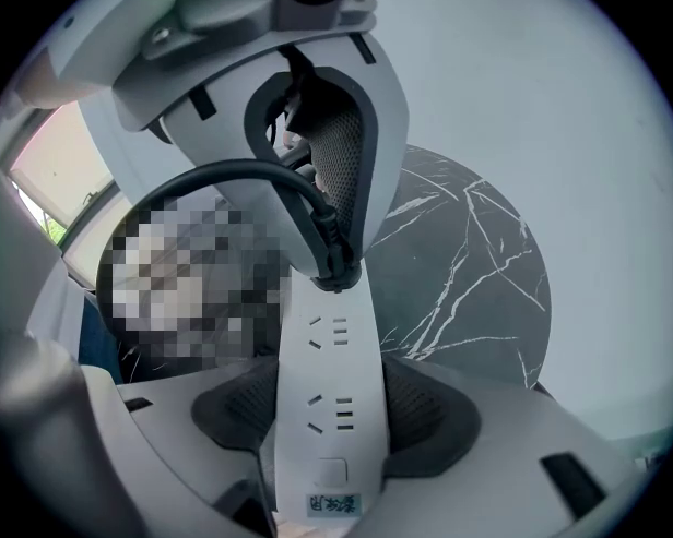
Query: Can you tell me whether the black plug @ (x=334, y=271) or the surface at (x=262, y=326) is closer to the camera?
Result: The black plug @ (x=334, y=271) is closer to the camera.
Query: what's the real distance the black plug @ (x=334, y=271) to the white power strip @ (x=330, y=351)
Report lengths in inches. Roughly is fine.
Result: It comes to 2 in.
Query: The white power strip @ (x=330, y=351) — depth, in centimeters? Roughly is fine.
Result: Its depth is about 9 cm.
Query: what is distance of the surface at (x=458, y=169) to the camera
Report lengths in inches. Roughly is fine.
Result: It's roughly 12 in from the lens.
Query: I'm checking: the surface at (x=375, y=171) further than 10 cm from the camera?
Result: no
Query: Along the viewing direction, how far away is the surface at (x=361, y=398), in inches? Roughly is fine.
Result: 3 in from the camera.
